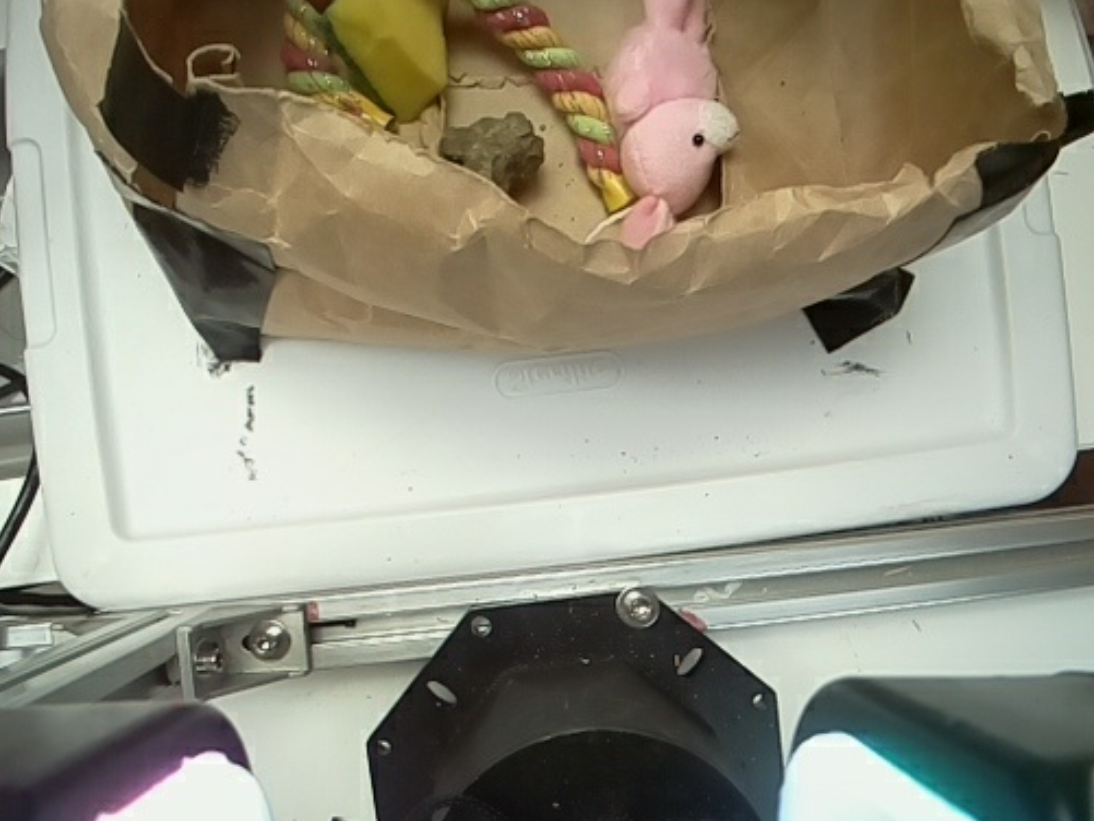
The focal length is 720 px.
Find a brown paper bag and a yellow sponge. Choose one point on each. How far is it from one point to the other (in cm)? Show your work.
Brown paper bag: at (494, 247), depth ≈ 15.3 cm
Yellow sponge: at (387, 33), depth ≈ 24.5 cm
Offset in the image plane ≈ 11.6 cm
Depth offset = 24.5 − 15.3 = 9.2 cm
Total distance = √(offset in the image plane² + depth offset²) = √(11.6² + 9.2²) = 14.8 cm
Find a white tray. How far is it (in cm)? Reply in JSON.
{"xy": [557, 444], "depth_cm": 28.9}
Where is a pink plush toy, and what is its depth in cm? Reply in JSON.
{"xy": [671, 97], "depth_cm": 25.0}
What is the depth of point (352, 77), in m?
0.27
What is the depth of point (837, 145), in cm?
27.7
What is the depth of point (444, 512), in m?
0.29
